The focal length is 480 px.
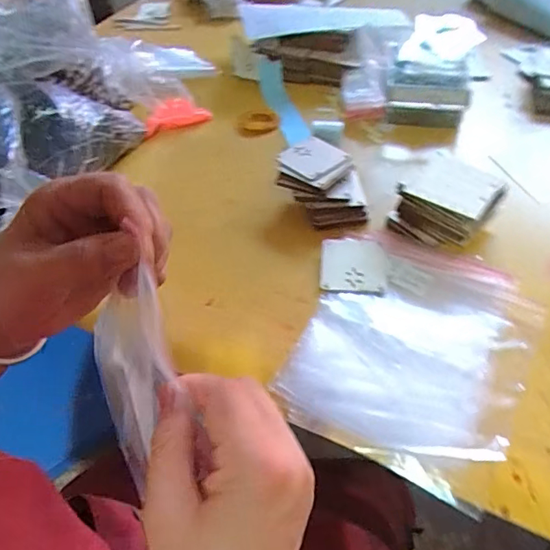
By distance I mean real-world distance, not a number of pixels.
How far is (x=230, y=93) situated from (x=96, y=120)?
0.263 metres

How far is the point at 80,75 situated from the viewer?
69.3 cm

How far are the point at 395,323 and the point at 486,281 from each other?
0.383ft

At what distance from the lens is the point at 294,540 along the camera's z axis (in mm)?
219

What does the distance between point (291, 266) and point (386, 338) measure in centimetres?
14.7

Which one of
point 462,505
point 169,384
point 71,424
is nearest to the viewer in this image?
point 169,384

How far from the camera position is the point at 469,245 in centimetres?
53.6

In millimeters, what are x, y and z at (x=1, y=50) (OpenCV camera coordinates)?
(-350, -288, 614)

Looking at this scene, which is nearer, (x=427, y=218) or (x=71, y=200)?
(x=71, y=200)

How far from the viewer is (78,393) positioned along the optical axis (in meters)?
0.776

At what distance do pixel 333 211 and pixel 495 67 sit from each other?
53.2cm

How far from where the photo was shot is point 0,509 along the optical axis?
272 millimetres

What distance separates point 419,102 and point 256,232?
0.315m

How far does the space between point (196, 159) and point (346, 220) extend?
267 millimetres

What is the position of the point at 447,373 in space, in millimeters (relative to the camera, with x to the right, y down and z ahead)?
(165, 94, 458)

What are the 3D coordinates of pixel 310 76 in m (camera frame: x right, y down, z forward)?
(0.062, -0.342, 0.827)

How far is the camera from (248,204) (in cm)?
64.2

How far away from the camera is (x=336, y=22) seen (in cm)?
76.4

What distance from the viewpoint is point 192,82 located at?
31.93 inches

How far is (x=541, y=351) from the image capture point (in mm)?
471

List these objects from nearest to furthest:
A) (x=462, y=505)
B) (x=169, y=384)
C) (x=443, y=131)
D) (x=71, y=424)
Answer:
(x=169, y=384)
(x=462, y=505)
(x=443, y=131)
(x=71, y=424)

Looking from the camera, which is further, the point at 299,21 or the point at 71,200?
the point at 299,21

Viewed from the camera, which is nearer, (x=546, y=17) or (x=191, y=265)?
(x=191, y=265)
